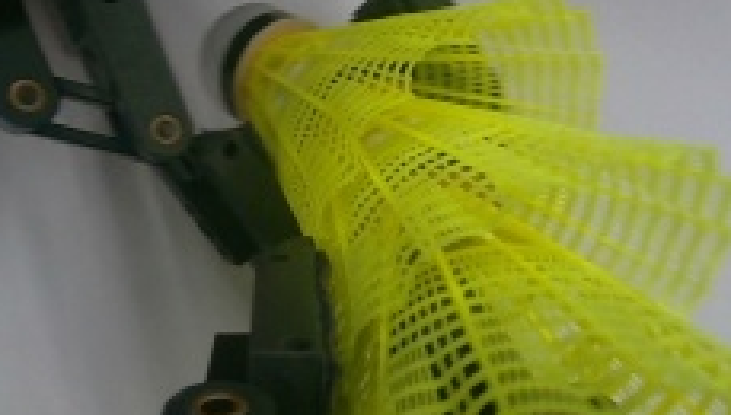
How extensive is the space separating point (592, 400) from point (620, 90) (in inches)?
8.43

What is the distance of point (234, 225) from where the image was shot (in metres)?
0.12

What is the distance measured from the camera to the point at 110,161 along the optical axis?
17.9cm

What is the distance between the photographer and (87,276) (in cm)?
16.0

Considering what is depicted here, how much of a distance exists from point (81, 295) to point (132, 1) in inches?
3.01

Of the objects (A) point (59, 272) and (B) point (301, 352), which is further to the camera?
(A) point (59, 272)

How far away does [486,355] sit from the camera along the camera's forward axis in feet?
0.23

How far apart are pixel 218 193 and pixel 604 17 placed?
0.22 m

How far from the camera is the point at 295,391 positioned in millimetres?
69

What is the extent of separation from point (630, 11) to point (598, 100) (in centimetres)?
6.0

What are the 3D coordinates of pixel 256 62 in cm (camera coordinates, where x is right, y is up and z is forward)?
(-2.1, 2.7, 13.1)

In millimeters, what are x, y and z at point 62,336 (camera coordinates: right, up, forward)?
(-69, -29, 150)

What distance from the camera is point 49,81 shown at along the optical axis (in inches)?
4.16

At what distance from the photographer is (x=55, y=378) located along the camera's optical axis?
5.69 inches

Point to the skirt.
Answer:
[512,285]

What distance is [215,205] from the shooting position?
11.5 centimetres
